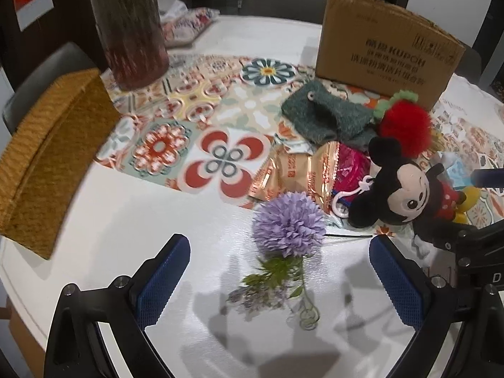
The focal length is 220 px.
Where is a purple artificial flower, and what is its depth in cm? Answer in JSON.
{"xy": [288, 225], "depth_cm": 14.9}
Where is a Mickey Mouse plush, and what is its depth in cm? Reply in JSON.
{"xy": [403, 193], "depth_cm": 17.6}
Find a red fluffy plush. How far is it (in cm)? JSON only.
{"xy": [405, 122], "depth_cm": 23.0}
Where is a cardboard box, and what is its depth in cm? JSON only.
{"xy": [377, 47], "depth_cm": 26.9}
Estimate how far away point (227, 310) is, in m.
0.159
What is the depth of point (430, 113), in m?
0.336
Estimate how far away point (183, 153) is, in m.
0.244
